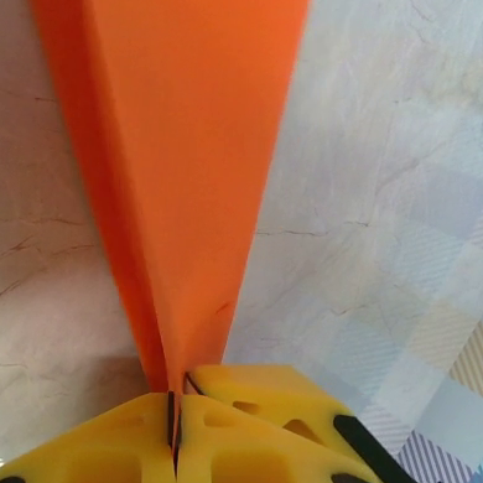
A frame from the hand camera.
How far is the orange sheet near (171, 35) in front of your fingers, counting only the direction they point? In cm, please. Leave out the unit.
4.6
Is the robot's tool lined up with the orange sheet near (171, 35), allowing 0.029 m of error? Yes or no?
no
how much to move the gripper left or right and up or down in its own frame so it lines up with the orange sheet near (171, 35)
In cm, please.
left: 0.1, up: 6.6
